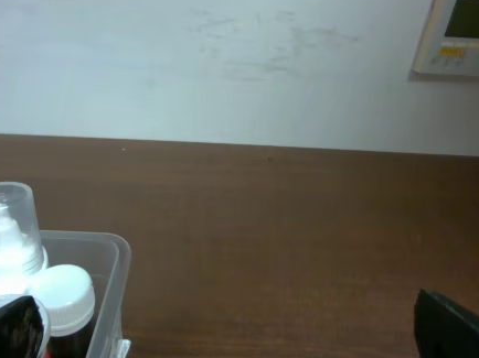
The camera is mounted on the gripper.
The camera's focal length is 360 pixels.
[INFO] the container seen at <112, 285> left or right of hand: left
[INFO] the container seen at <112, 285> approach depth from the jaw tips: 81 millimetres
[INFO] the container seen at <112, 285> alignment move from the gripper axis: left 55 millimetres, down 59 millimetres
